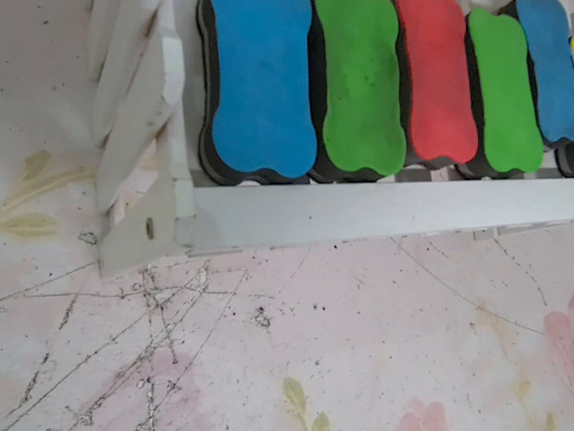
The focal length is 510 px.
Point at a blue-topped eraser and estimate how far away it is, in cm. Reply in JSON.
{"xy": [256, 143], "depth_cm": 17.1}
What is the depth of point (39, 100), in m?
0.278
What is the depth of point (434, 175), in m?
0.230
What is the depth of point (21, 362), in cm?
25.9
